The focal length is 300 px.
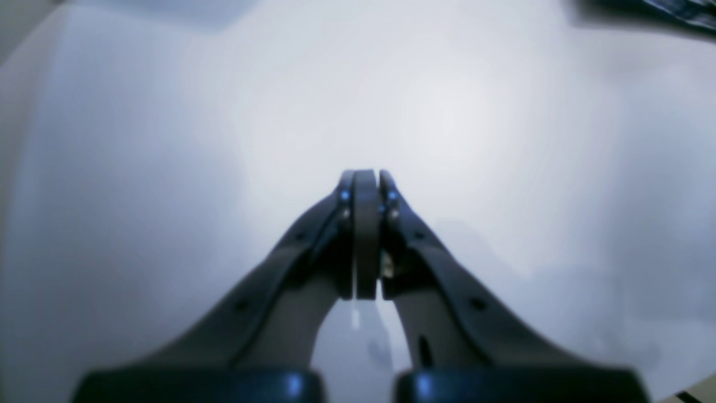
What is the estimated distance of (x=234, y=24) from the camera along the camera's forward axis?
8.38 inches

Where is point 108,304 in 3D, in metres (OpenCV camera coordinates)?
(-0.196, 0.077, 0.231)

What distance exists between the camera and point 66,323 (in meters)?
0.239

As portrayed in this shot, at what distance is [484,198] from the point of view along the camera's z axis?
192 mm

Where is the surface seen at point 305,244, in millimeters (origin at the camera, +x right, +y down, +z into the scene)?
(-16, 11, 82)

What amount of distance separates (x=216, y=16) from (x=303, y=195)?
5.68 inches

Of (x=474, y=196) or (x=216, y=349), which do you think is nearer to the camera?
(x=216, y=349)

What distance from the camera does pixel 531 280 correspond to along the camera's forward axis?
18.8 cm

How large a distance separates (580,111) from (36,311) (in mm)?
432

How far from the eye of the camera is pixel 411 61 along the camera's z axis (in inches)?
7.77

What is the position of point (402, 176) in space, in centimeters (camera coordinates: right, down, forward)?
(2.5, -1.9, 19.7)

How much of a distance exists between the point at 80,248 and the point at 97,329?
6.5 centimetres

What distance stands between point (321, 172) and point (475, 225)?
0.345 feet

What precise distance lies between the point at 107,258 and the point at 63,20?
0.191 m

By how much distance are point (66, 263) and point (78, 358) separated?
7.6cm

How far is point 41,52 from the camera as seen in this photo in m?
0.237

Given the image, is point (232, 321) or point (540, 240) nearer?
point (232, 321)

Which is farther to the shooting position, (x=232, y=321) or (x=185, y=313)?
(x=185, y=313)

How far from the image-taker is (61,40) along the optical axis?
23.4 centimetres

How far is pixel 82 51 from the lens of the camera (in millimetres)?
231

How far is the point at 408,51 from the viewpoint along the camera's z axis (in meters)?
0.198
